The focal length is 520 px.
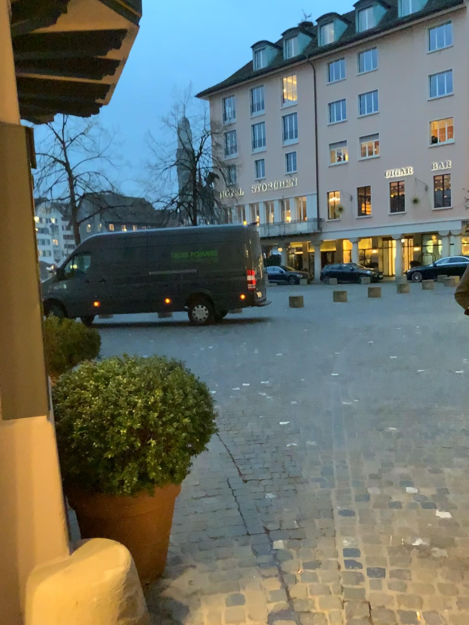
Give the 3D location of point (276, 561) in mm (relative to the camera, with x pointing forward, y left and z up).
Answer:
(2482, -204, -1224)

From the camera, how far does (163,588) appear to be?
228 centimetres

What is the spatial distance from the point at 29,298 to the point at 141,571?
1381 millimetres

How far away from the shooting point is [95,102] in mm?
4469

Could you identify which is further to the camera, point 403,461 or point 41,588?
point 403,461

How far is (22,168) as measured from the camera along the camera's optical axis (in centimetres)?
175

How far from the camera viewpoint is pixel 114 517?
2238 millimetres

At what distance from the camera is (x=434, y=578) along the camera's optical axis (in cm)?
227

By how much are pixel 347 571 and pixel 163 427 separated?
3.57ft

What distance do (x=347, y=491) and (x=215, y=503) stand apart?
0.82 metres

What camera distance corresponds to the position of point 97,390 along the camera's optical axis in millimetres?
2203

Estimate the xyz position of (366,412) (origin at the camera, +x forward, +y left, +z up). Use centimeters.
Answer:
(486, -124, -100)

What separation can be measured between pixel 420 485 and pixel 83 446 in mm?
2168

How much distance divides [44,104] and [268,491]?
3.59m

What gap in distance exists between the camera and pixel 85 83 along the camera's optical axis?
4207mm

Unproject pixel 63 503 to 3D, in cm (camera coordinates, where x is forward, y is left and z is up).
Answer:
(194, 64, -74)

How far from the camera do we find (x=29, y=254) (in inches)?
69.0

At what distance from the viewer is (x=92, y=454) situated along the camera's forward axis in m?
2.10

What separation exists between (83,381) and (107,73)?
275cm
